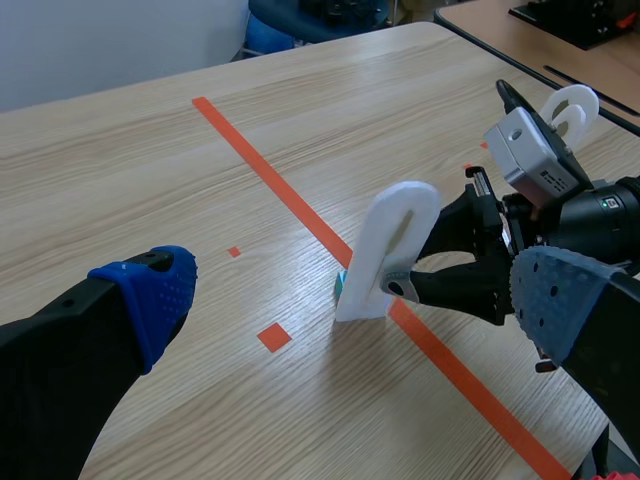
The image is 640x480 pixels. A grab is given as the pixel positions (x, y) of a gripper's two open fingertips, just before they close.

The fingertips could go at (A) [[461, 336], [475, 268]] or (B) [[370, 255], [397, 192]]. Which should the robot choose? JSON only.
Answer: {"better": "B", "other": "off_balance"}

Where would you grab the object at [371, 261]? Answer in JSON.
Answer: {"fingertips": [[379, 188], [445, 257]]}

